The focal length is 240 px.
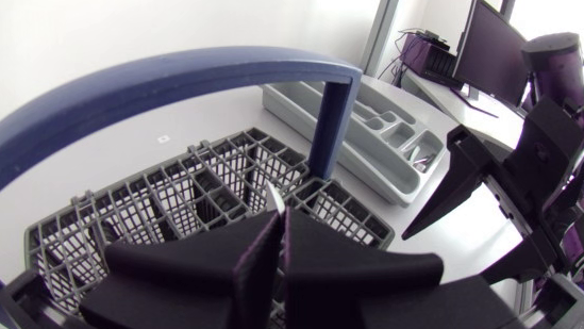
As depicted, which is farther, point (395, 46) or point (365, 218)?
point (395, 46)

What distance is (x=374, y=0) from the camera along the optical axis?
977mm

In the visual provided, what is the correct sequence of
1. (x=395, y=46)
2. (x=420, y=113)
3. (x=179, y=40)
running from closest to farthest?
(x=179, y=40), (x=420, y=113), (x=395, y=46)

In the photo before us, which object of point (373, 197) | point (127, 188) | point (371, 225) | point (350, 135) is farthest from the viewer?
point (350, 135)

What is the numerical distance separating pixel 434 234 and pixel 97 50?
748 mm

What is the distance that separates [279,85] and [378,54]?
53.1 cm

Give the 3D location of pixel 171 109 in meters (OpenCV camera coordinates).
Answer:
(-0.234, -0.105, 0.419)

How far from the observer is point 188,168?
166 mm

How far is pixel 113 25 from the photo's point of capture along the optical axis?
357 mm

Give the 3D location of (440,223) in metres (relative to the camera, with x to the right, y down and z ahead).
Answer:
(0.241, 0.099, 0.331)

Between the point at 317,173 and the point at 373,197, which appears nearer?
the point at 317,173

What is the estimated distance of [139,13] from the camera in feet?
1.276

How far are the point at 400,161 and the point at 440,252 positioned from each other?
16.6 centimetres

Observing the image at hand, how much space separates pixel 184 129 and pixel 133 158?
0.106m

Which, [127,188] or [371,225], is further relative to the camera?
[371,225]

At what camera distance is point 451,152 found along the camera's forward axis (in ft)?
0.519

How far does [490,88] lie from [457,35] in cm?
87.9

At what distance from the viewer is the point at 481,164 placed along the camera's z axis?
14.0 centimetres

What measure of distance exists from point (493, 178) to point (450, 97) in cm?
110.8

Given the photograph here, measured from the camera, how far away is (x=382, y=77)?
52.61 inches

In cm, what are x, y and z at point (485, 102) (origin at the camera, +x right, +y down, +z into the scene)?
(129.4, -38.9, 118.9)

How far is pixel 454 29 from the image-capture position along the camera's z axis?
4.709 ft

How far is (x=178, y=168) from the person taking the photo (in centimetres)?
16.1
